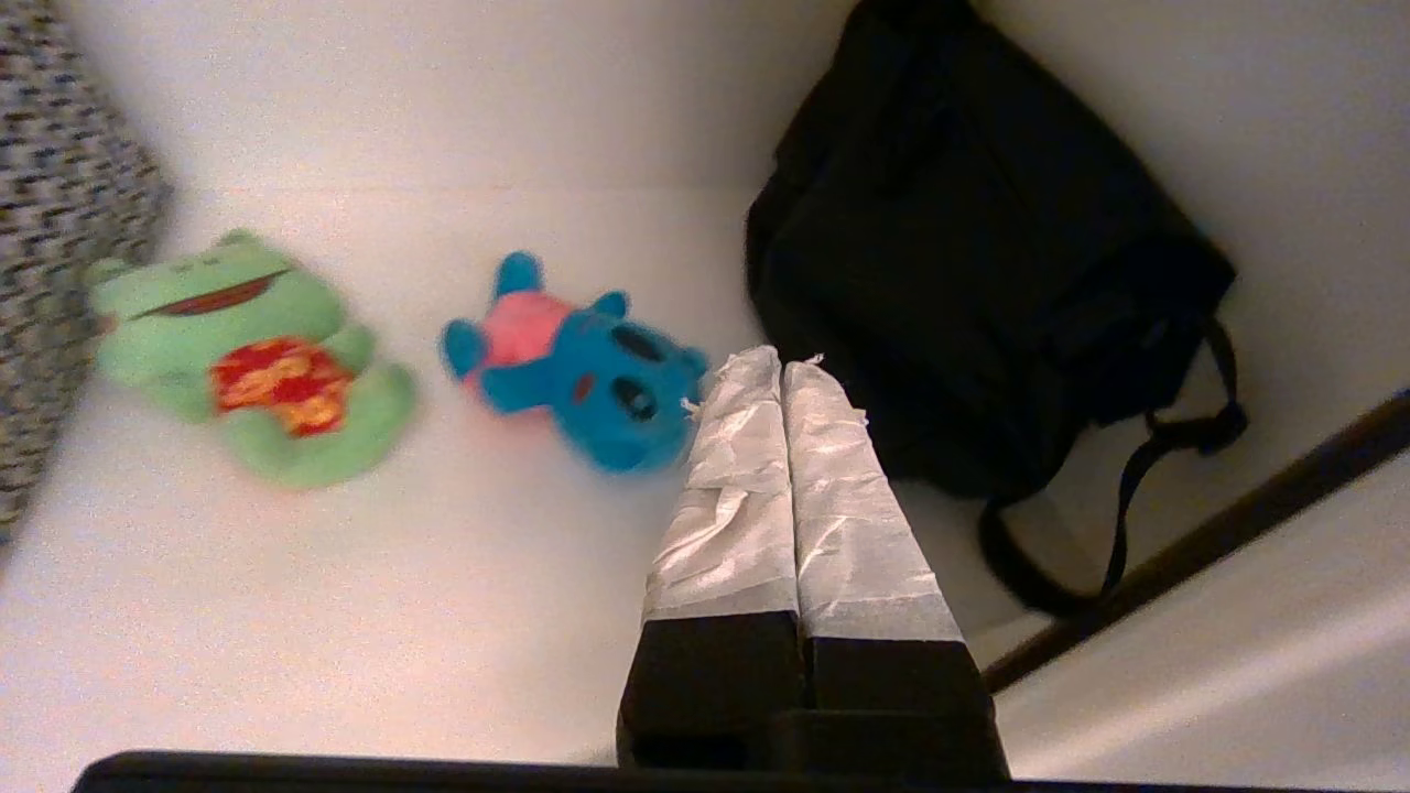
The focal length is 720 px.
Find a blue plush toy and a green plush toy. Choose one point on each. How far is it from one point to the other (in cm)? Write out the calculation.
Blue plush toy: pixel (560, 356), depth ≈ 45.8 cm
Green plush toy: pixel (232, 343), depth ≈ 42.1 cm
Difference in the image plane ≈ 18.6 cm
Depth difference = 45.8 - 42.1 = 3.7 cm
Straight-line distance = √(difference in the image plane² + depth difference²) = √(18.6² + 3.7²) = 19.0 cm
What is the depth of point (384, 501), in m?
0.44
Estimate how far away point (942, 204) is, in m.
0.51
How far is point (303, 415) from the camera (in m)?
0.42
